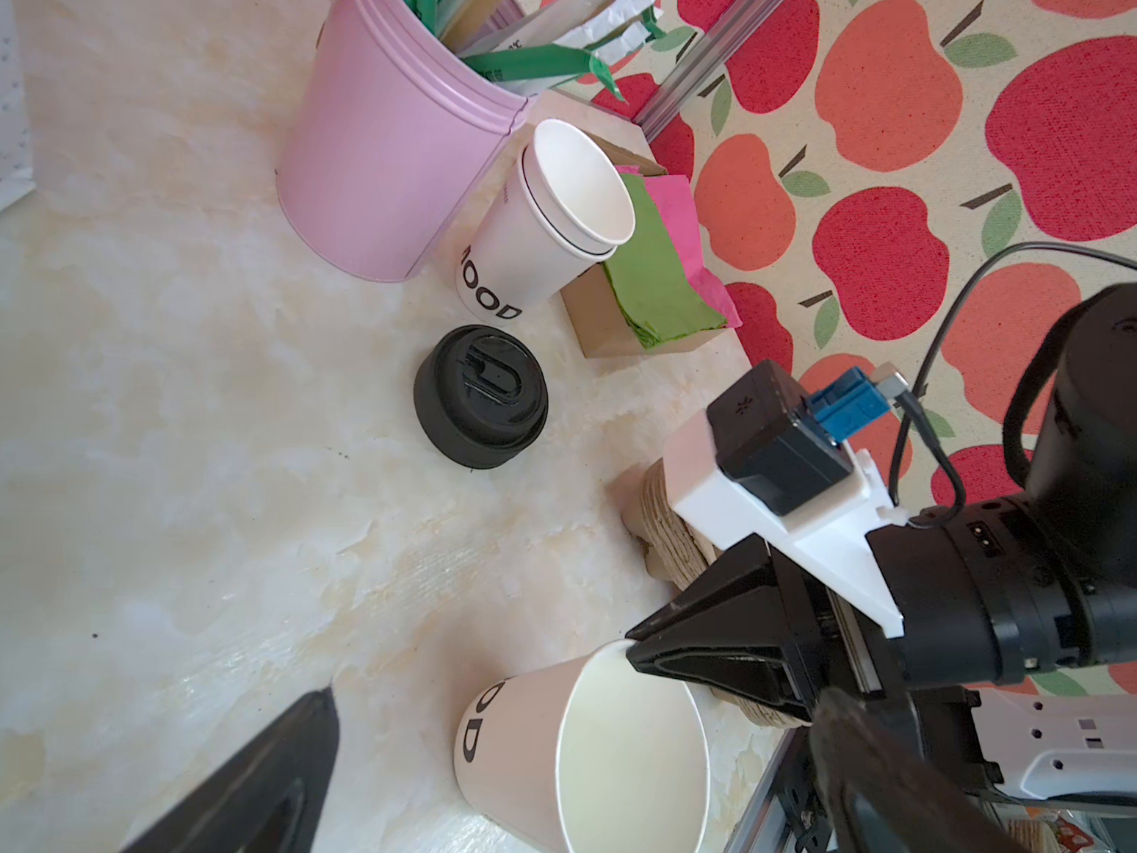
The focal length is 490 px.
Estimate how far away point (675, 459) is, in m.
0.16
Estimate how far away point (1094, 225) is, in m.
0.52
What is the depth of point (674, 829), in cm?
21.1
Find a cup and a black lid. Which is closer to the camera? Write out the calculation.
Cup: pixel (615, 739), depth ≈ 25.0 cm
Black lid: pixel (478, 390), depth ≈ 31.9 cm
Depths: 25.0 < 31.9
Closer: cup
